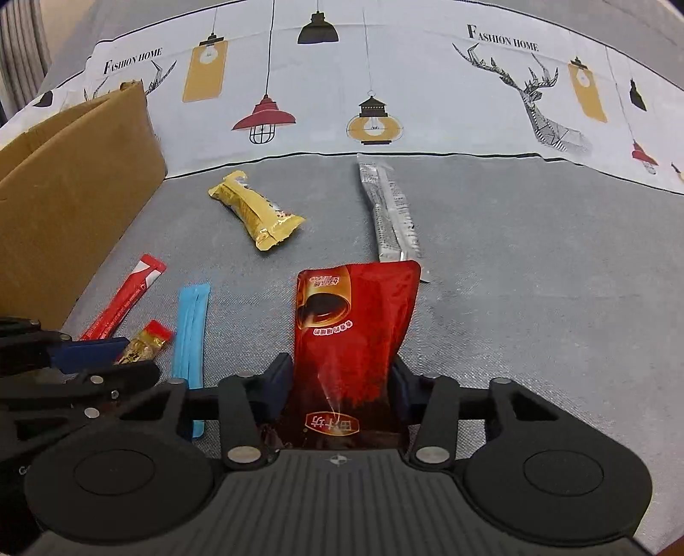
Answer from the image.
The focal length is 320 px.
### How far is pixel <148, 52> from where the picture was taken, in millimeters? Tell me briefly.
In camera coordinates, pixel <148, 52> has a depth of 346 millimeters.

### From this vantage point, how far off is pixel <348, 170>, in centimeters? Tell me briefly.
The distance from the camera to pixel <348, 170> is 30.3 centimeters.

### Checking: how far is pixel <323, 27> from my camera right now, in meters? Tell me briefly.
Pixel <323, 27> is at a depth of 0.343 meters.

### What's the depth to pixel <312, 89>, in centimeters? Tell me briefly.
Along the camera's viewing axis, pixel <312, 89> is 35.0 centimeters out.

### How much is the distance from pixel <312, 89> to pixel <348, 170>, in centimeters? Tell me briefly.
A straight line from pixel <312, 89> to pixel <348, 170> would be 15.1 centimeters long.

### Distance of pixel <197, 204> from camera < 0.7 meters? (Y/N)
Y

